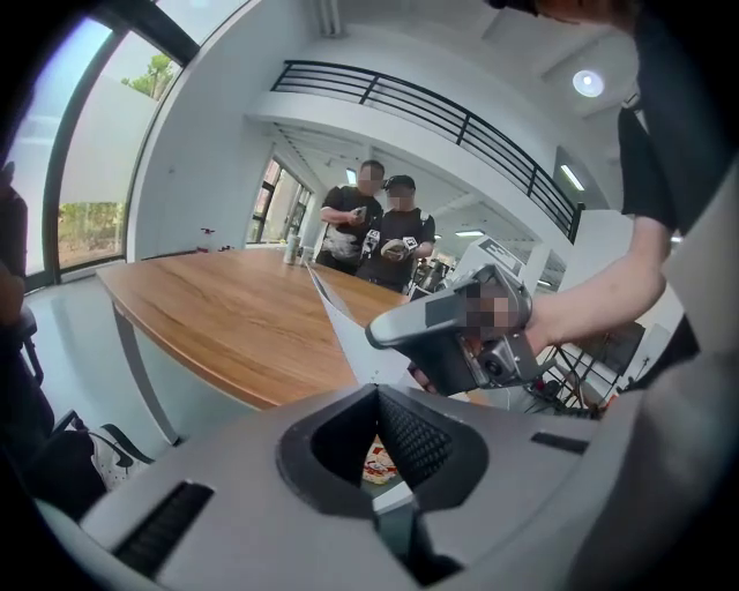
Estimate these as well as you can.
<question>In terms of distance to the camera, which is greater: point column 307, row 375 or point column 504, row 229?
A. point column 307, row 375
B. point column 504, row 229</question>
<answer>B.</answer>
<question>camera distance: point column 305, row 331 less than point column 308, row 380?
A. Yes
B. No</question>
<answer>B.</answer>
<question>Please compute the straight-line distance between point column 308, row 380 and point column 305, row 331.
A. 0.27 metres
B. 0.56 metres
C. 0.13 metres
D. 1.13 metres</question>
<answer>C.</answer>
